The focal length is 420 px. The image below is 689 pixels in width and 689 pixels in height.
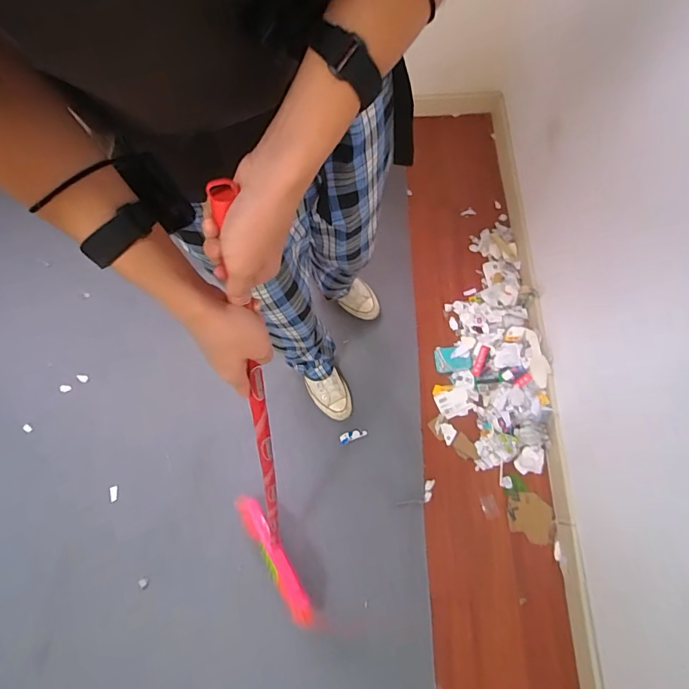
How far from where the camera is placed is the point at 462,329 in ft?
4.413

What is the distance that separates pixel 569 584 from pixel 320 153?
4.176 ft

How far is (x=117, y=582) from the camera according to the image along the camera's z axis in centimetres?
116.7

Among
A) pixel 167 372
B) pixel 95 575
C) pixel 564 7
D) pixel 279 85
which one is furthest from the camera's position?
pixel 167 372

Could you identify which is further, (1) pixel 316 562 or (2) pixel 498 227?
(2) pixel 498 227

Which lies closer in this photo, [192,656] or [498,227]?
[192,656]

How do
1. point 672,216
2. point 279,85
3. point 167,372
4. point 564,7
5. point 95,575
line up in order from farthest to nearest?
point 167,372 > point 95,575 > point 564,7 > point 672,216 > point 279,85

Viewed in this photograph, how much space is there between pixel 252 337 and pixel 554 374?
1.029 m

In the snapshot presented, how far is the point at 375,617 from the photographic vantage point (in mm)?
1132

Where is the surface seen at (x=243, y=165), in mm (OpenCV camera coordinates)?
(-81, -143, 336)

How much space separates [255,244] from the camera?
12.85 inches

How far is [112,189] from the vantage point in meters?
0.337

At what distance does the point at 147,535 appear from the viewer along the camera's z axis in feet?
4.015

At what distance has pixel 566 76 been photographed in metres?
1.079

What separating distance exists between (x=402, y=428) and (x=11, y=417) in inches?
50.97

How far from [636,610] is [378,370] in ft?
2.702

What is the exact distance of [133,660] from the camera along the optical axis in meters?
1.118

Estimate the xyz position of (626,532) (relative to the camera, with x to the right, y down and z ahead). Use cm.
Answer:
(60.6, 40.4, 90.5)

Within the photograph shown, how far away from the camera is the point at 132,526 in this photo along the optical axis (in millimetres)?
1224

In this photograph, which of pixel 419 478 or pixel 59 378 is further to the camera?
pixel 59 378

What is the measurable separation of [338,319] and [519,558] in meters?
0.861

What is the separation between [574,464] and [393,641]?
667 mm

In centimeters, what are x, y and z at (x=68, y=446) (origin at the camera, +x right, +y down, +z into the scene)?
(-85.2, 31.5, 130.3)
